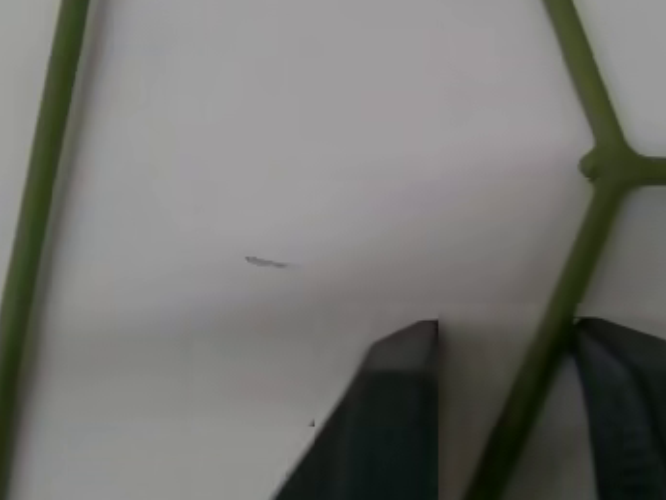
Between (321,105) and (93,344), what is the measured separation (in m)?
0.05

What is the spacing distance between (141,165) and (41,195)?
0.58 inches

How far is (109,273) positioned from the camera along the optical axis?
0.11 m

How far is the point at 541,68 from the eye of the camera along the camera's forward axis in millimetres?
107

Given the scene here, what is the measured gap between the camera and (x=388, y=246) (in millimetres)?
105

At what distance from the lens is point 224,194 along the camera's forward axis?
0.11m

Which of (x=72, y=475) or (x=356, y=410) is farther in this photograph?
(x=72, y=475)

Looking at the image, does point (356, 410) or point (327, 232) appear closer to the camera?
point (356, 410)

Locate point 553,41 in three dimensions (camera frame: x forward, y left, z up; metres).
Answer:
(0.107, -0.031, 0.030)

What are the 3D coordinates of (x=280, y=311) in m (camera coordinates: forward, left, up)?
(0.106, 0.007, -0.009)

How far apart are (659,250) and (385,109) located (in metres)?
0.04

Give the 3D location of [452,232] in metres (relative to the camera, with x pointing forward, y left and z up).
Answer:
(0.104, -0.016, 0.002)

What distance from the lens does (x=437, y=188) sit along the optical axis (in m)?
0.11

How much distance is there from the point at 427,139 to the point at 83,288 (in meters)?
0.05

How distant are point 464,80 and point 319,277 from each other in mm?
35

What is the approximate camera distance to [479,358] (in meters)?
0.10

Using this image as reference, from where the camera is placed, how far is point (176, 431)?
4.10 inches

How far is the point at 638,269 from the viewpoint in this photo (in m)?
0.10

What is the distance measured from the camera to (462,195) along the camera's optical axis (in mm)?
105

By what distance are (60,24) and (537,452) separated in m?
0.09
